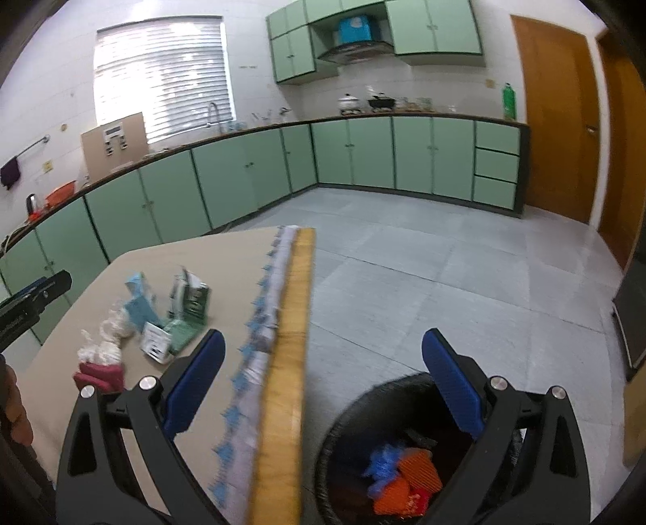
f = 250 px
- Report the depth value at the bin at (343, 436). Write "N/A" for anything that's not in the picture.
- 0.33 meters
